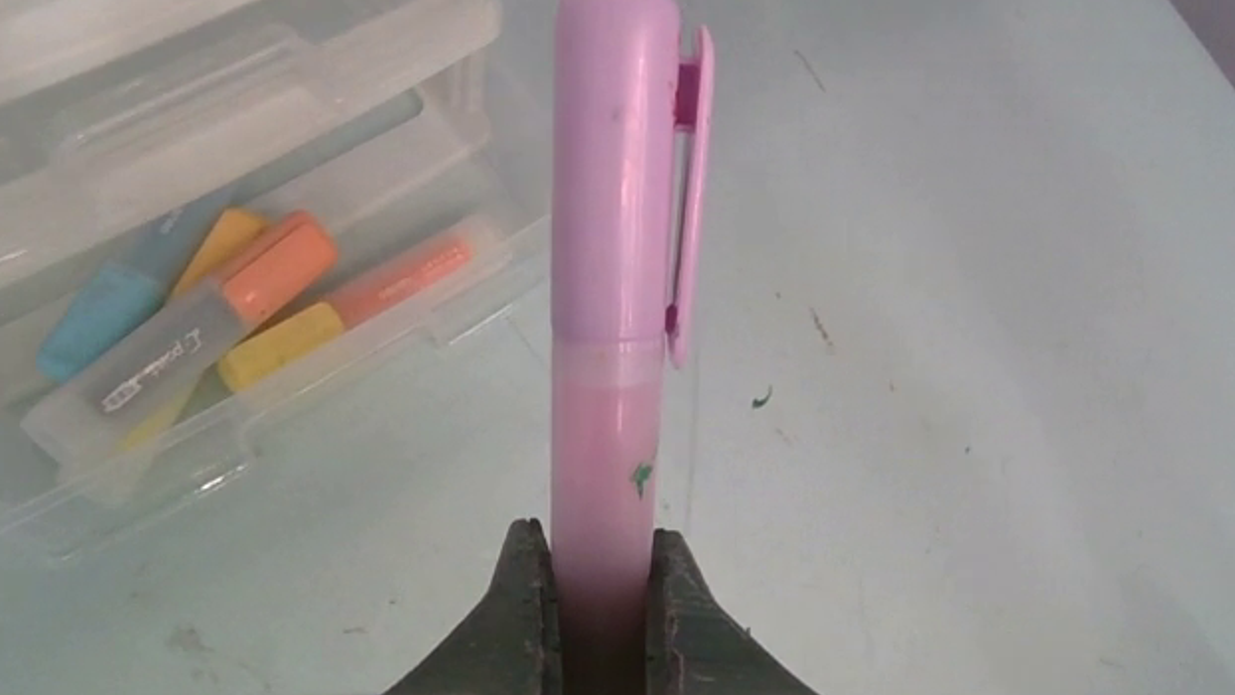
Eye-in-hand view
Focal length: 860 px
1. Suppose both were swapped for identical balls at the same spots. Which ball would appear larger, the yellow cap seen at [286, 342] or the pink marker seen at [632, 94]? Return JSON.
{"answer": "the pink marker"}
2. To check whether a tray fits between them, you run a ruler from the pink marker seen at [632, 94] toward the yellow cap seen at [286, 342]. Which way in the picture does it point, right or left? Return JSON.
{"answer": "left"}
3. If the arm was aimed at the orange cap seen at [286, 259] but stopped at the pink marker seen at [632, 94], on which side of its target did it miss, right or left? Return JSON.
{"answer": "right"}
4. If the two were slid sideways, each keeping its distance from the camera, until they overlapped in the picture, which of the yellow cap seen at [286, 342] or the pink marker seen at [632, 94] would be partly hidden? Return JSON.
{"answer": "the yellow cap"}
